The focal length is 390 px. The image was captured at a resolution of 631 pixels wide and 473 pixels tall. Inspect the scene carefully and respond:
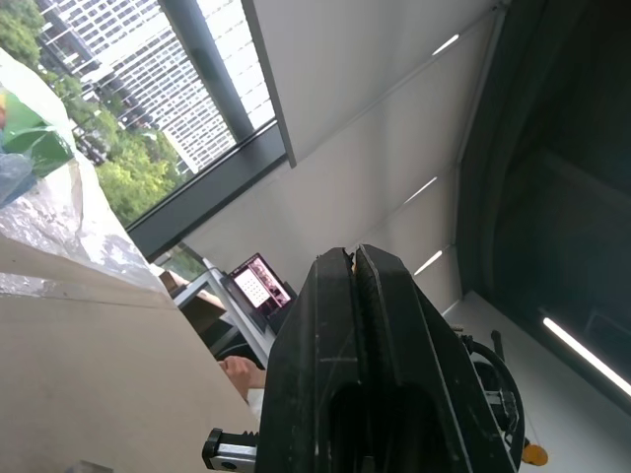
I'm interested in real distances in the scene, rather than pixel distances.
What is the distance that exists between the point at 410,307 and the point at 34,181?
486 mm

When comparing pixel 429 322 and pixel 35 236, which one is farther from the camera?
pixel 35 236

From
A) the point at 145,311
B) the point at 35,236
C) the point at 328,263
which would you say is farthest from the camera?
the point at 145,311

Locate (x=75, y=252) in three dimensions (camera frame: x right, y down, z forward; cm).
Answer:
(-30.0, 1.7, 48.2)

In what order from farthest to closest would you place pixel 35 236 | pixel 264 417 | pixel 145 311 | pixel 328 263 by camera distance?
1. pixel 145 311
2. pixel 35 236
3. pixel 328 263
4. pixel 264 417

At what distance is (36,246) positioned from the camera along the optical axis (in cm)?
41.9

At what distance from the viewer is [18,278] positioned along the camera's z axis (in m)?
0.352

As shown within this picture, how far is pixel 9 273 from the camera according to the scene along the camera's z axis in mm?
347

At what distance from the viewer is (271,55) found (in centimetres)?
106.8

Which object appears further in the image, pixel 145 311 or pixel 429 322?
pixel 145 311

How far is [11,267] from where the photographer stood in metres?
0.356

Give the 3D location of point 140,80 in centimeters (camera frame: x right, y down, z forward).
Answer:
(-75.9, -70.5, 167.8)

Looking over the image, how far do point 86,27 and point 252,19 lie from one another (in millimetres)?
899

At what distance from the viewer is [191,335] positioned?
68.2 centimetres

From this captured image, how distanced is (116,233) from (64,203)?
185mm

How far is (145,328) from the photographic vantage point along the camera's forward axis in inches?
20.82

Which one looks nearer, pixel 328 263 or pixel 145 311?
pixel 328 263

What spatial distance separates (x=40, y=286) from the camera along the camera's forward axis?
376 mm

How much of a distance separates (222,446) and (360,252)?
85 millimetres

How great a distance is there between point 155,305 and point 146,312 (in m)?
0.052

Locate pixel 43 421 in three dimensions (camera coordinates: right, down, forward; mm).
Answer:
(-189, 128, 266)

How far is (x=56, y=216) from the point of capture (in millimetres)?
483
